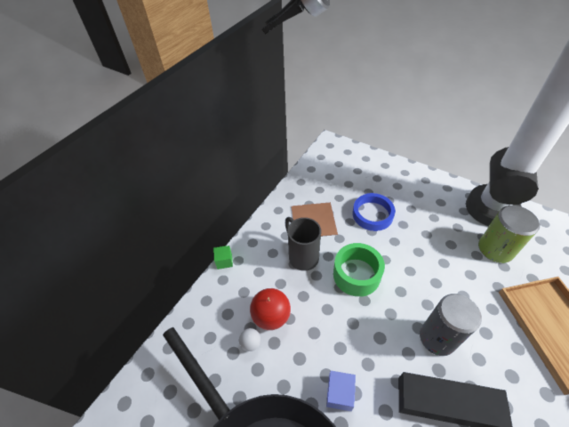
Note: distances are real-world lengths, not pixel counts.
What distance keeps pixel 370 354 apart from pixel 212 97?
2.014 ft

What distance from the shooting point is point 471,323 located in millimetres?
548

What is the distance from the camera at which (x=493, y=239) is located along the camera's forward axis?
2.350 feet

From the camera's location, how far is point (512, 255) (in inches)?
28.42

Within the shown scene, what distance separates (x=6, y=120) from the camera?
219.7 cm

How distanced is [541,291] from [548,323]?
0.220 ft

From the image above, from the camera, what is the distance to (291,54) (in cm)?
258.5

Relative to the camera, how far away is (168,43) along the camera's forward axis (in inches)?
82.72

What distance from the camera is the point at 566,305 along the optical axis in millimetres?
683

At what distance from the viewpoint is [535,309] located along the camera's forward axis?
0.68 m

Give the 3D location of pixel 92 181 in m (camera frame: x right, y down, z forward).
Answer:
(-0.324, -0.053, 0.599)

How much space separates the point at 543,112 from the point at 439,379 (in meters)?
0.48

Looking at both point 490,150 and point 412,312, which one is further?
point 490,150

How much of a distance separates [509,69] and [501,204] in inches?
82.82

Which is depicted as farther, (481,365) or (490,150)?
(490,150)

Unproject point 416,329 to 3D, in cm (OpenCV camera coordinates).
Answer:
(24.9, 21.9, 66.8)

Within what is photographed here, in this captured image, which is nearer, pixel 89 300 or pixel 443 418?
pixel 443 418
